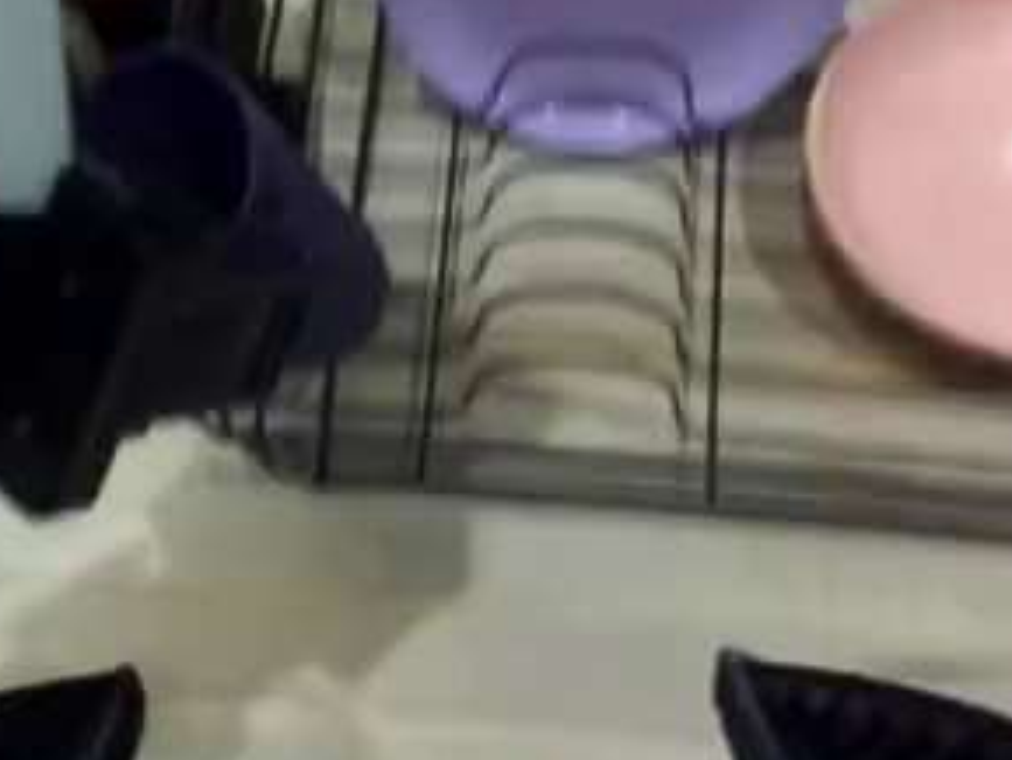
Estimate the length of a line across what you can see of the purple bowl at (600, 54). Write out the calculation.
Real span ≈ 15.5 cm
Edges: (411, 57), (814, 57)
Span in pixels = 814 − 411 = 403 px
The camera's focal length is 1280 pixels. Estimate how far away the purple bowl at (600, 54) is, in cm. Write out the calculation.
Distance = focal length × real span ÷ span in pixels = 1280 × 15.5 ÷ 403 = 49.2 cm
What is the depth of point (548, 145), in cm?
53.1
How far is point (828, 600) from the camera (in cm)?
48.2
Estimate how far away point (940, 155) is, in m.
0.502
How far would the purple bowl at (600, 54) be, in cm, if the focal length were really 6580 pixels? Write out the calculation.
Distance = focal length × real span ÷ span in pixels = 6580 × 15.5 ÷ 403 = 253.1 cm
